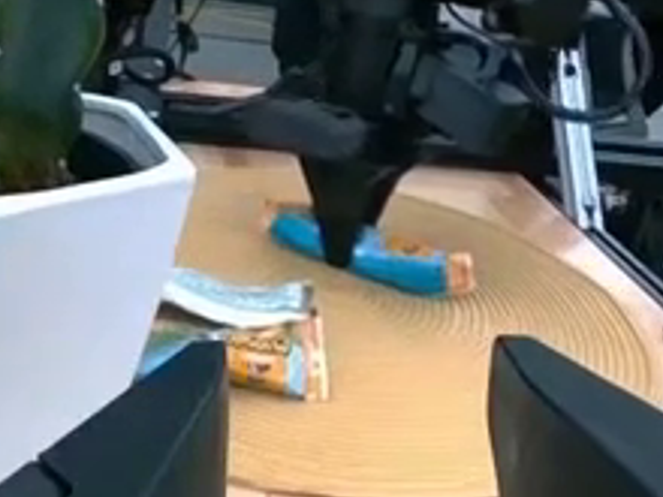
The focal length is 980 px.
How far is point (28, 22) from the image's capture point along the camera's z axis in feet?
0.901

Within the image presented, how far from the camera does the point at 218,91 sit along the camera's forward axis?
0.799 meters

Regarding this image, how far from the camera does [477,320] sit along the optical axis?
57.1 centimetres

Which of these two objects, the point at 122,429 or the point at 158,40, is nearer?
the point at 122,429

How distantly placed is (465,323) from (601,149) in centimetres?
34.2

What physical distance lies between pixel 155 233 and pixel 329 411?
7.39 inches

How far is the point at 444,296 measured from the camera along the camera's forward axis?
23.20 inches

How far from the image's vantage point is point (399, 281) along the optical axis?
58.8cm

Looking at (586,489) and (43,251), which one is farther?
(43,251)

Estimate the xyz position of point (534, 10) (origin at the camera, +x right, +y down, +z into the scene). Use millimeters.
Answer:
(99, -117, 480)

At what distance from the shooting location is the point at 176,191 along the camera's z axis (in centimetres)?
29.8

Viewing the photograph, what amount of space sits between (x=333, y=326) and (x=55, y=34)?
0.943 feet

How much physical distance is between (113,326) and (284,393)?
0.562 feet

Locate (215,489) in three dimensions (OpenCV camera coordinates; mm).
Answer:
(-12, 24, 97)

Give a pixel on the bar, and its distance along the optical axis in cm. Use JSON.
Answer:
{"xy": [420, 269], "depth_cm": 58.4}

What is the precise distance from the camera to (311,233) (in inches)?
24.05

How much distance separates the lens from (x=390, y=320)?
21.79 inches

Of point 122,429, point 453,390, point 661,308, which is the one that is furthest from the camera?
point 661,308
